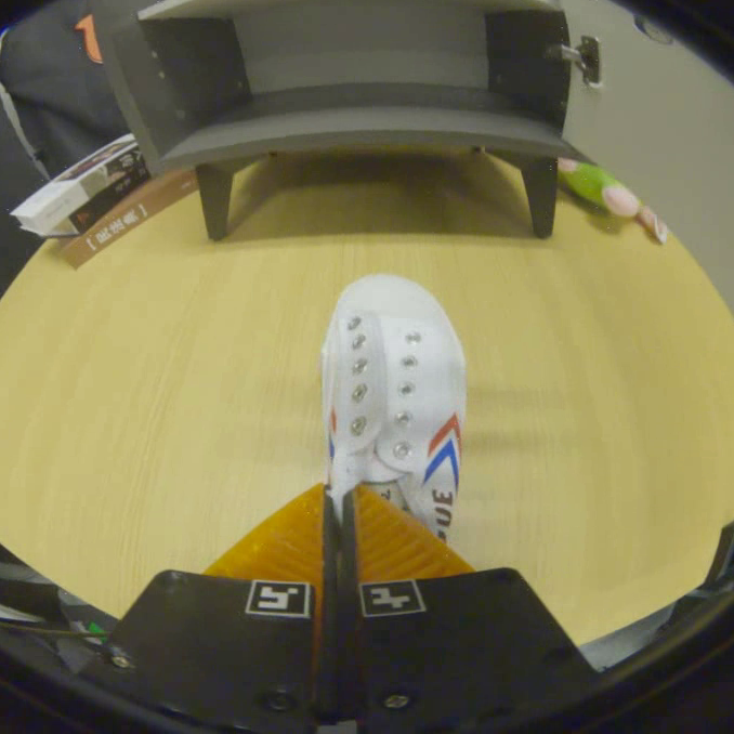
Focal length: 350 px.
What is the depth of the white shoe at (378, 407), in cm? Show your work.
Actual size ≈ 6.1 cm
Edge pixels: (324, 407), (464, 407)
Size in pixels = 464 - 324 = 140 px
Distance from the camera = focal length × actual size / size in pixels = 350 × 6.1 / 140 = 15.2 cm
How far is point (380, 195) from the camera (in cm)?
37.3
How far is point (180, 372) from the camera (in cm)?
25.9
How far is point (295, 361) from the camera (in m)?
0.25
